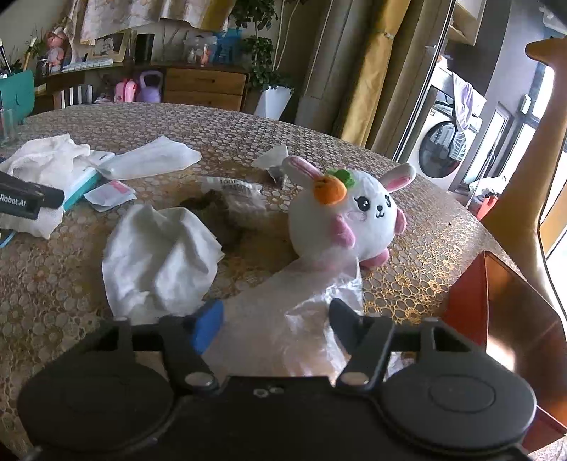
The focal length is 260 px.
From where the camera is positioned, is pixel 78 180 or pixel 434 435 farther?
pixel 78 180

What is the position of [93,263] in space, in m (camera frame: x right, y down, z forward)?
(-0.156, 0.018, 0.182)

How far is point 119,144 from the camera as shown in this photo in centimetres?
34.3

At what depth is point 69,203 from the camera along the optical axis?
21.2 cm

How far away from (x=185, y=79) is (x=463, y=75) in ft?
7.008

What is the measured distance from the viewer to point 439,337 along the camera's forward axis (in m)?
0.075

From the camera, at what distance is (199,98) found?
1.400m

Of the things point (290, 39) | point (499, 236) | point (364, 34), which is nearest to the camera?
point (499, 236)

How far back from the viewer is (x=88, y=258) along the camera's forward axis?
18.3cm

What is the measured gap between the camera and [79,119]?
1.314ft

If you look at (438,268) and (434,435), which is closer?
(434,435)

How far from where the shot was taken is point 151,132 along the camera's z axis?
0.395m

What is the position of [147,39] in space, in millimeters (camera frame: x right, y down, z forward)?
(-888, -1368, 1224)

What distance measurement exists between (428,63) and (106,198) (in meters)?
1.625

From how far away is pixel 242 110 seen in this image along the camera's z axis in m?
1.537

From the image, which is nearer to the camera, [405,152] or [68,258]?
[68,258]

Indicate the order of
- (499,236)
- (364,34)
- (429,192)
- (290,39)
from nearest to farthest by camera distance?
(429,192) → (499,236) → (364,34) → (290,39)

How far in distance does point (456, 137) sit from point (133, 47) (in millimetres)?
2381

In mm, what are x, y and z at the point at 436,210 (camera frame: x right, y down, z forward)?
(294, -58, 430)

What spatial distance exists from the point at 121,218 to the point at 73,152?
0.113m

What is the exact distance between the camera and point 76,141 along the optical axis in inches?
12.91

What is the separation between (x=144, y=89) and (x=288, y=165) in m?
1.636

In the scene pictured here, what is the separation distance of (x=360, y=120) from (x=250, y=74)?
73.7cm
